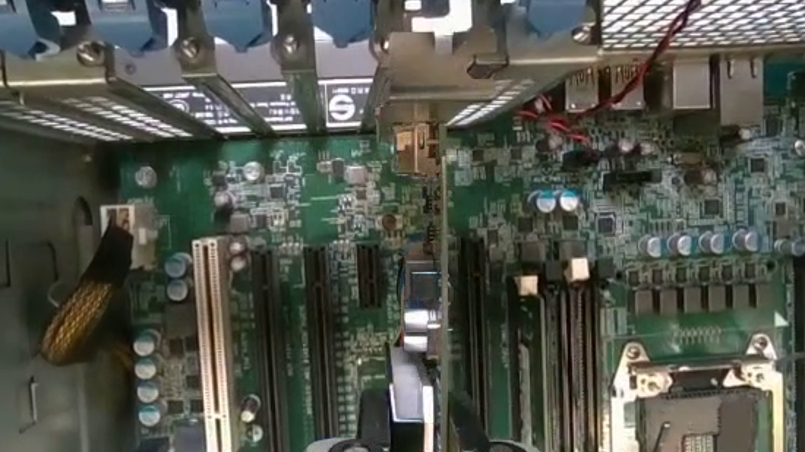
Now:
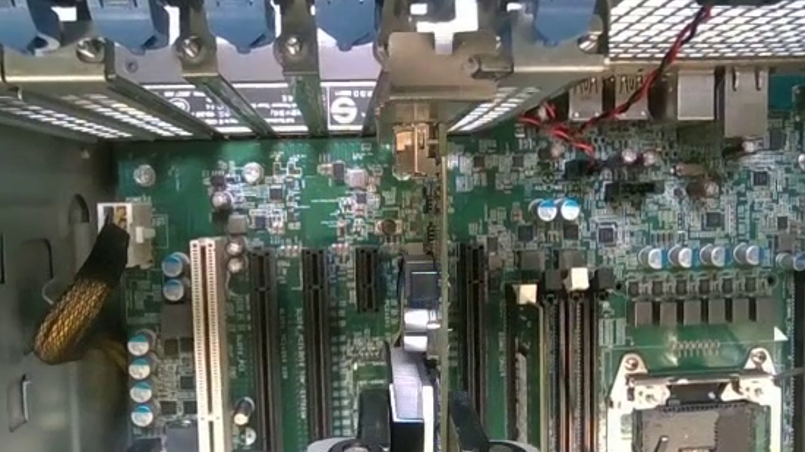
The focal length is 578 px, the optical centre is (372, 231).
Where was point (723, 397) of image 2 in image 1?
[725, 383]
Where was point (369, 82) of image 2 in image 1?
[366, 79]
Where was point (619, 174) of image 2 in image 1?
[617, 164]
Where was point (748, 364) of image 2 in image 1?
[749, 350]
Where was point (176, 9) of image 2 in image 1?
[174, 11]
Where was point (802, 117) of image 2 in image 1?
[798, 103]
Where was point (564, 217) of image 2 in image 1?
[563, 208]
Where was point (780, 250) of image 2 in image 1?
[779, 236]
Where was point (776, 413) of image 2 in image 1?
[778, 398]
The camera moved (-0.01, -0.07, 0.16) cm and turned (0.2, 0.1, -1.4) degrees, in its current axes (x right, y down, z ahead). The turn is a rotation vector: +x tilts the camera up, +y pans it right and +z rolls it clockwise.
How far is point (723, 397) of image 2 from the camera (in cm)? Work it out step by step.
In image 1: (725, 383)
Lens distortion: small
With the camera's turn undone = (725, 383) rotated by (-0.2, -0.1, 1.4) degrees = (720, 394)
Parallax in x = 720 - 723 = -3 px, too small to triangulate
Depth by eye ≈ 23.7 cm
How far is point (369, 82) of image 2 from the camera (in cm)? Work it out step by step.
In image 1: (366, 79)
Lens distortion: small
With the camera's turn undone = (366, 79) rotated by (-0.2, -0.1, 1.4) degrees = (369, 81)
Parallax in y = 81 - 82 = -1 px, too small to triangulate
Depth by eye ≈ 13.5 cm
